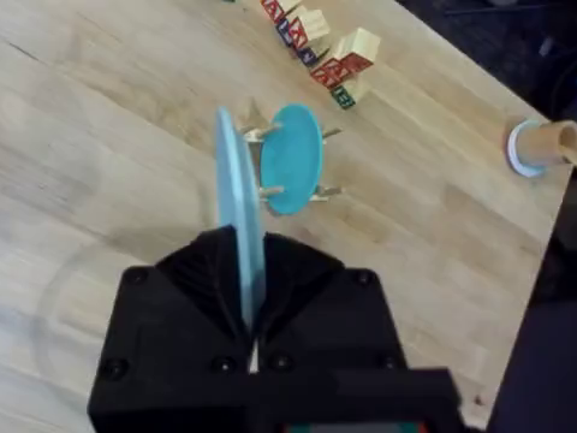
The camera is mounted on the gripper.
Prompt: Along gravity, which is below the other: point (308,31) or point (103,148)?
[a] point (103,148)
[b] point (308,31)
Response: [a]

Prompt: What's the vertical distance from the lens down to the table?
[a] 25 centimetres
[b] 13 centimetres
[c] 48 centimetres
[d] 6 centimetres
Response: [c]

